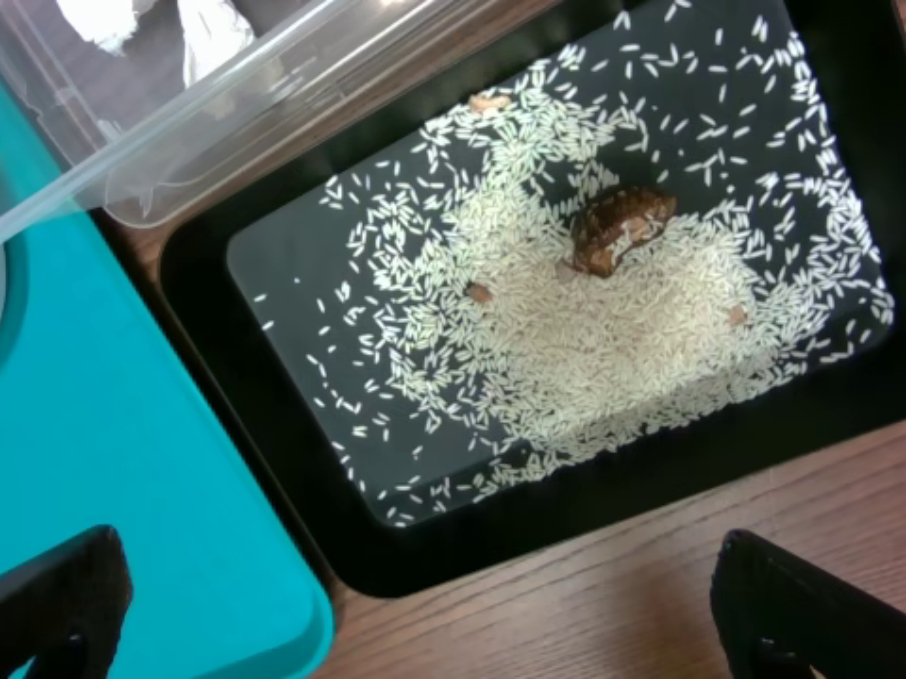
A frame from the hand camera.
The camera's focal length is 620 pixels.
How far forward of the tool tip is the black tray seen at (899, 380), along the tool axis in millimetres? around 141 millimetres
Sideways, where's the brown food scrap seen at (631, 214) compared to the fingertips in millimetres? 80 millimetres right
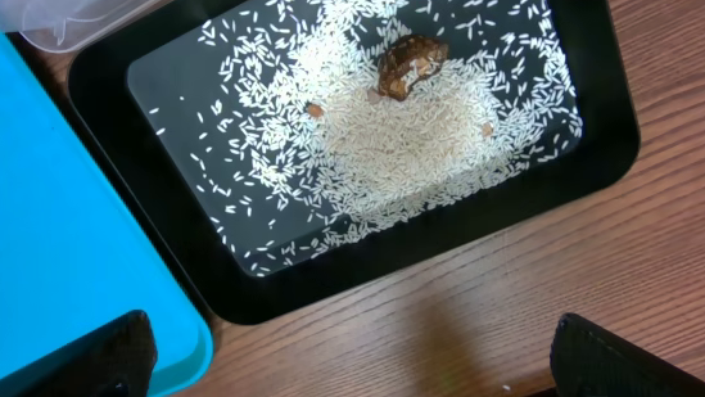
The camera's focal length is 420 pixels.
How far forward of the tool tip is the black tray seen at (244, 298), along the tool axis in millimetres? around 154 millimetres
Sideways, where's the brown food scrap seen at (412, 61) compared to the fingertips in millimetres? 32 millimetres right
